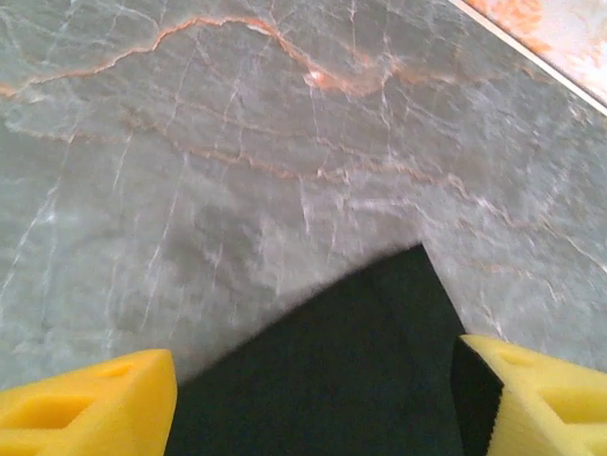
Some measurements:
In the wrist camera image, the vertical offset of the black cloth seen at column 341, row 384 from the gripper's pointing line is 0.04 metres down.
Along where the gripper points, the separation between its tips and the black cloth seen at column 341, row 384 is 0.03 metres.
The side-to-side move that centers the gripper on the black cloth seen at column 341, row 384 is 0.01 metres to the right.
